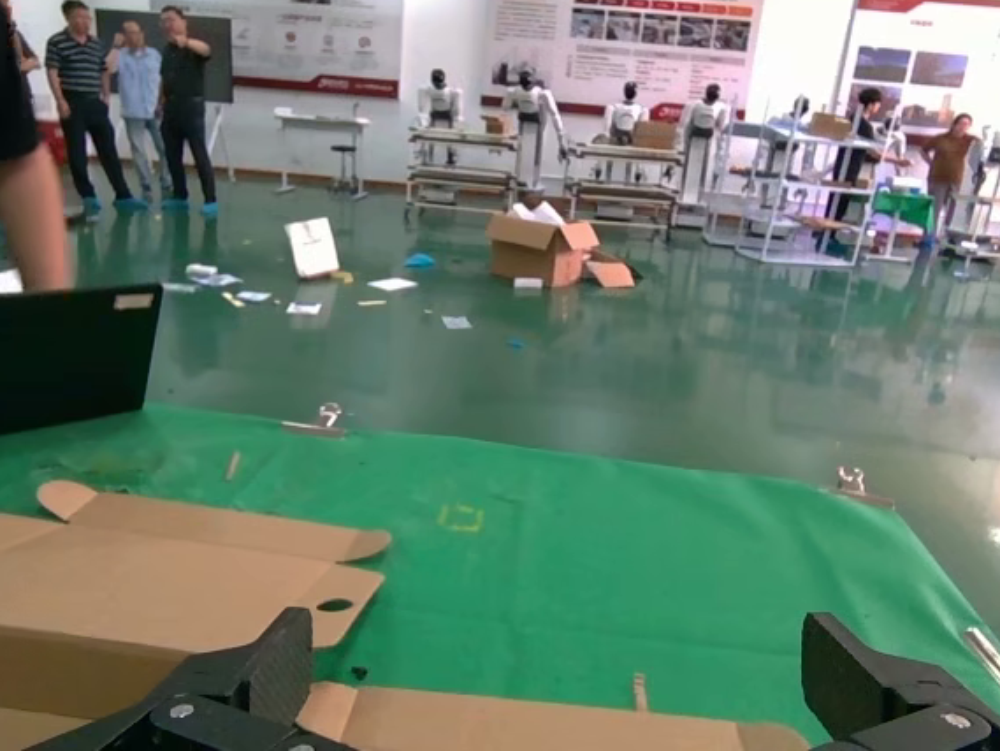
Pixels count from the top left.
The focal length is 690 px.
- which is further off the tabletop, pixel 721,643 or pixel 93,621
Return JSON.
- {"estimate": "pixel 93,621"}
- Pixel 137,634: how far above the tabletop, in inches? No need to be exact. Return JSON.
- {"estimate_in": 2}
